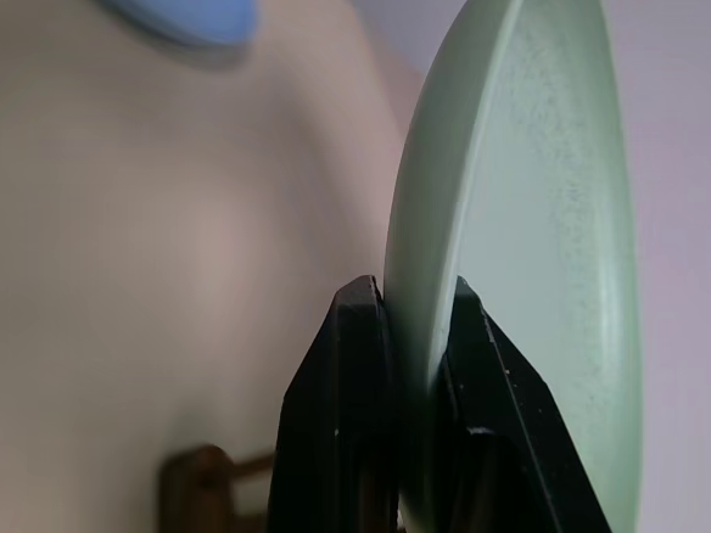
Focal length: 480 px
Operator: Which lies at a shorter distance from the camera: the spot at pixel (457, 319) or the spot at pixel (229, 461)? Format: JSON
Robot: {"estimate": "spot at pixel (457, 319)"}
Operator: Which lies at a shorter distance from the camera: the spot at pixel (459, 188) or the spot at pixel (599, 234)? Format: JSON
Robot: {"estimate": "spot at pixel (459, 188)"}
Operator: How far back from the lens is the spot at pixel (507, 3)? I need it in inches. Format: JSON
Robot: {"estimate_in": 3.1}
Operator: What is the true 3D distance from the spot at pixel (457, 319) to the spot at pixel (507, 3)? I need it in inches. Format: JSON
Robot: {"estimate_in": 2.0}
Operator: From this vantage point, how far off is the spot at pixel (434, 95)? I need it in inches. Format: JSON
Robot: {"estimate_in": 3.1}
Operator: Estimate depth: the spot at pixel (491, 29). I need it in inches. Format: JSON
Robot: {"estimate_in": 3.0}
